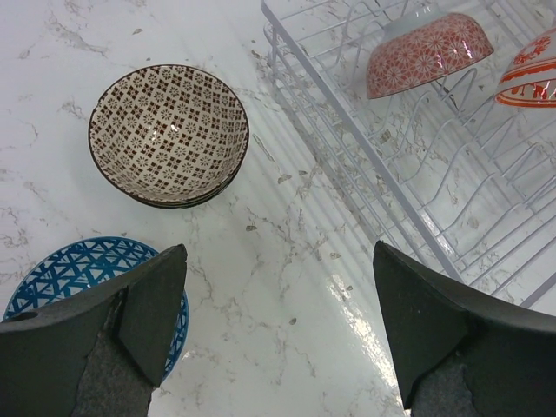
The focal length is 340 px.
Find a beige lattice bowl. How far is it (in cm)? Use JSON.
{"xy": [168, 126], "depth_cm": 30.5}
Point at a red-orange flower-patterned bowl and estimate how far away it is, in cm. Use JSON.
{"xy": [429, 43], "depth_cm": 27.6}
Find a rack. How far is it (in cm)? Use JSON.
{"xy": [440, 169], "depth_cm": 38.4}
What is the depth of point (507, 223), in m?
0.38
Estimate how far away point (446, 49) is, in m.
0.27
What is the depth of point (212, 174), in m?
0.30
